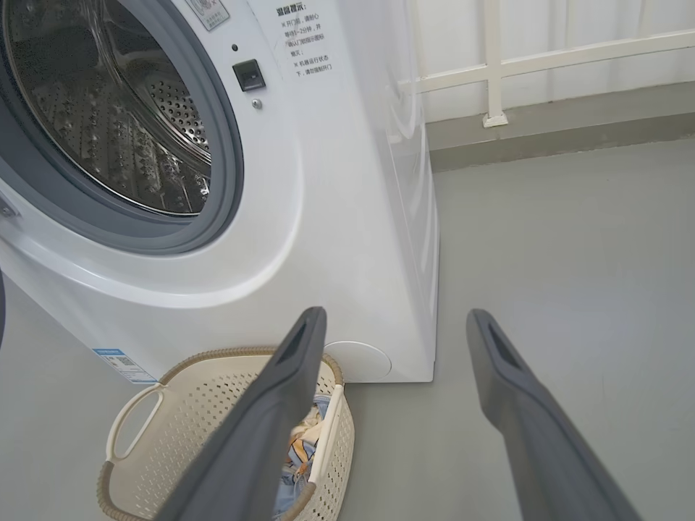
Between point (x=408, y=446) and point (x=183, y=169), the object deeper in the scene is point (x=183, y=169).
Seen from the camera, point (x=77, y=200) lies at a depth of 48.8 centimeters.
Comparing how far point (x=622, y=293) and point (x=37, y=419) are from the camera, the nearer is point (x=622, y=293).
Along the camera's viewing axis, point (x=277, y=64) is 28.2 centimeters out.
Point (x=303, y=381) has a depth from the camera of 8.2 centimeters.
Straight-line distance, point (x=183, y=169) to point (x=622, y=293): 79.3 centimeters.
